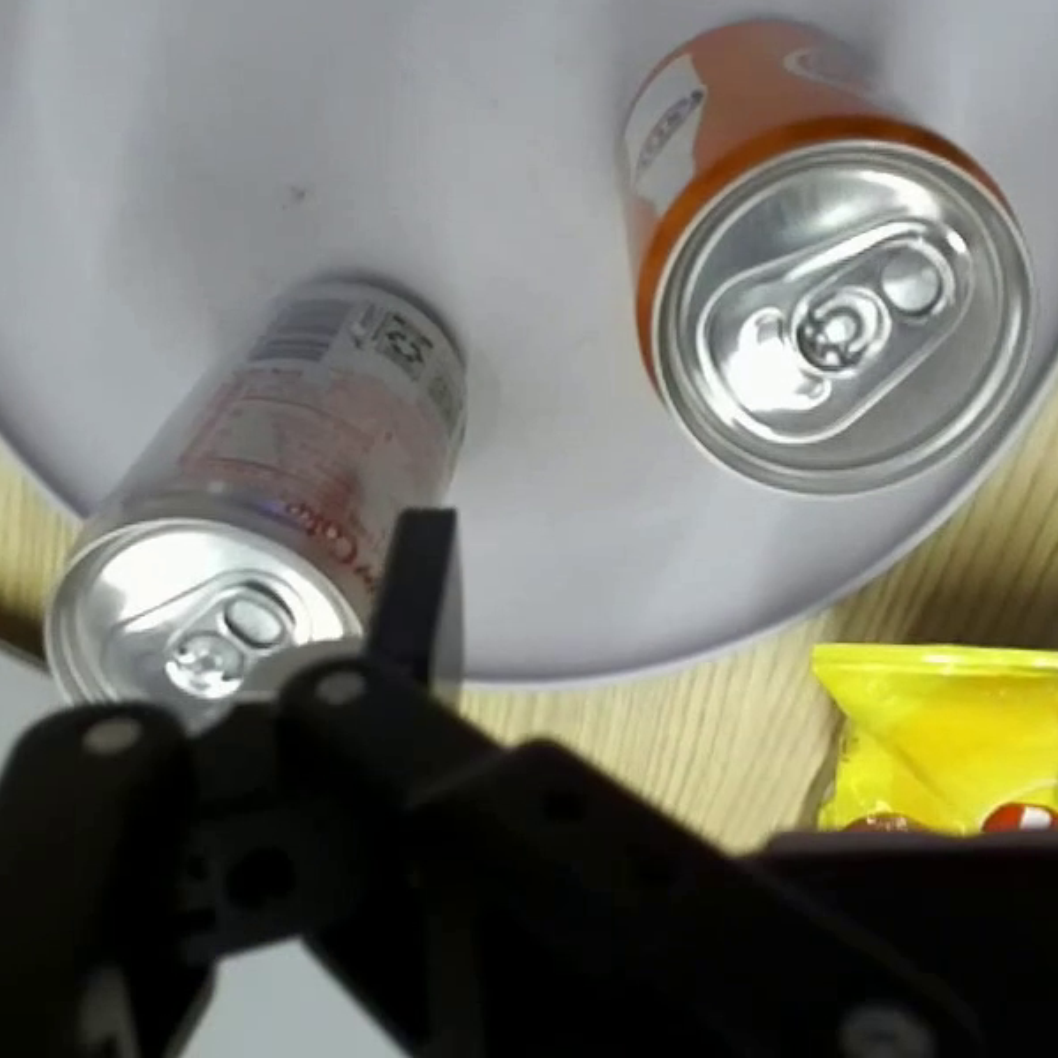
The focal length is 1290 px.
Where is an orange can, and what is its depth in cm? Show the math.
Position in the image: (832, 278)
Opposite edges: (637, 274), (1020, 233)
Span in pixels = √((1020 − 637)² + (274 − 233)²) = 385 px
Real span ≈ 5.5 cm
Distance = focal length × real span ÷ span in pixels = 1290 × 5.5 ÷ 385 = 18.4 cm
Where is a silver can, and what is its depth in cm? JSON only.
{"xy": [221, 578], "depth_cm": 20.2}
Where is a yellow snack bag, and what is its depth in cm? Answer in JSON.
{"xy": [1005, 737], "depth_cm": 28.6}
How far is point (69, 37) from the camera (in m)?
0.272
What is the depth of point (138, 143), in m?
0.279
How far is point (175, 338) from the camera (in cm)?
29.6
